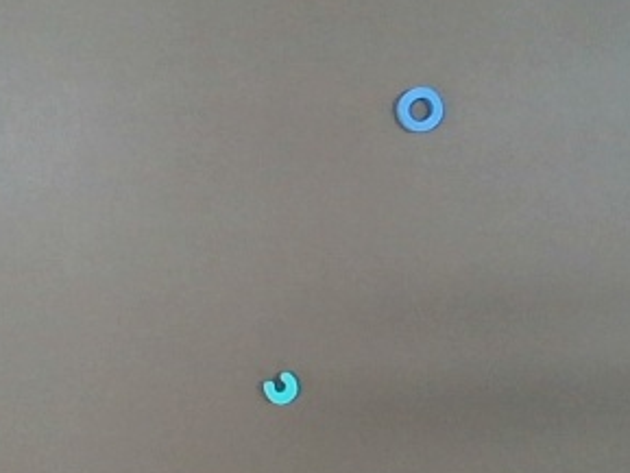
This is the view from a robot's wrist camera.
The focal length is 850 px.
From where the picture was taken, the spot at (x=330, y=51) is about 642 millimetres away.
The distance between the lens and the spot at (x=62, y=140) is 618 millimetres.
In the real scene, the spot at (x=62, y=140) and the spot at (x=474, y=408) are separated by 376 millimetres, point to point.
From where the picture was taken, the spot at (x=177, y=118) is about 629 millimetres away.
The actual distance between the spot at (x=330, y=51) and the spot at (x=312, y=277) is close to 171 millimetres.
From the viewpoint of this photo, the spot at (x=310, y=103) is 642 millimetres away.
